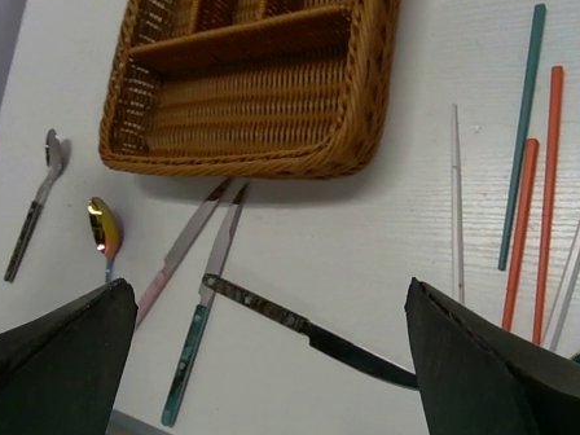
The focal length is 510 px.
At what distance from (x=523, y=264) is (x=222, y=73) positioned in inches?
13.40

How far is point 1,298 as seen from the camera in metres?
0.683

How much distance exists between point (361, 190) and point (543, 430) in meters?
0.342

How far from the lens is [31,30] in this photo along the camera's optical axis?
79.9cm

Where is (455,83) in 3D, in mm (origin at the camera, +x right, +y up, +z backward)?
(124, 100, -383)

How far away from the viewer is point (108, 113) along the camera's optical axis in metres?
0.521

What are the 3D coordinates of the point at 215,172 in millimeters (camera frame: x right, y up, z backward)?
(-61, 36, -420)

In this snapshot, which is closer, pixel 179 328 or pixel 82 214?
pixel 179 328

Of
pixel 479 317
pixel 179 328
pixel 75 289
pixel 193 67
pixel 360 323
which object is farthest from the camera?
pixel 75 289

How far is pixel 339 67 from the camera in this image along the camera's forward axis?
1.436 feet

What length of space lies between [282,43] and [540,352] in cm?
40.3

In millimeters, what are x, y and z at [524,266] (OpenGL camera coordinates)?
(153, -32, -327)

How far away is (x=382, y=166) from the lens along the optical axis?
40.2 centimetres

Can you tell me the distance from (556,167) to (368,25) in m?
0.162

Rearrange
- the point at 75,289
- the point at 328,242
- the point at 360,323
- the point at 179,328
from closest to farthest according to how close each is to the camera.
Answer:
1. the point at 360,323
2. the point at 328,242
3. the point at 179,328
4. the point at 75,289

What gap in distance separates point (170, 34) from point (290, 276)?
32.0 cm

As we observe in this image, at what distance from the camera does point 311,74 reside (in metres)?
0.454

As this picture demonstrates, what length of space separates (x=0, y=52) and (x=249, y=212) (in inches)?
24.69

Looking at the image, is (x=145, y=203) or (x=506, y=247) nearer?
(x=506, y=247)

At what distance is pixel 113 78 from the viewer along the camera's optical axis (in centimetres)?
52.7

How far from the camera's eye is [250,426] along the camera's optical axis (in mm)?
416

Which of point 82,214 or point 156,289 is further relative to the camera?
point 82,214

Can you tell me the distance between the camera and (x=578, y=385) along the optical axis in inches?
2.92
